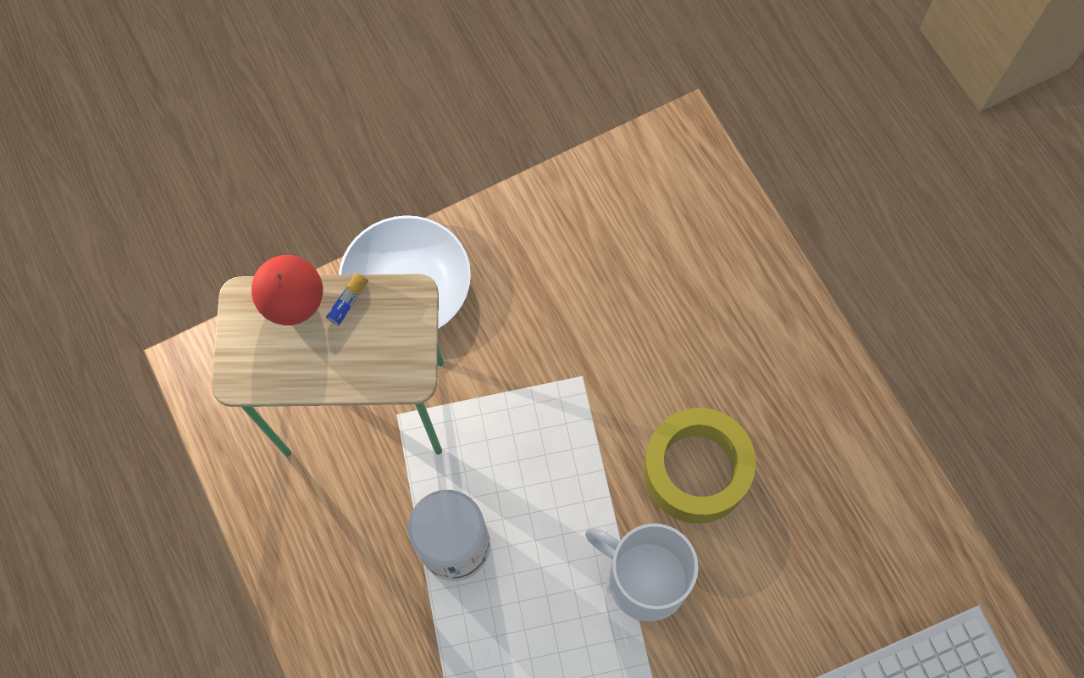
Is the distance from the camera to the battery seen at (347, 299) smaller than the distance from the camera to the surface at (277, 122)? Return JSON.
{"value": true}
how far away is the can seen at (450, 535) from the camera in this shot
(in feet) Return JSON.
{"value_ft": 3.9}
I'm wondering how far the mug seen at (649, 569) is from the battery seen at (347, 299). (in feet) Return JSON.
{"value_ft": 1.4}
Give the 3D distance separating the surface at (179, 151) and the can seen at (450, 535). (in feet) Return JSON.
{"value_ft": 5.2}
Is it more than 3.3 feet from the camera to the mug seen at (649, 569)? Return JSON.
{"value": true}
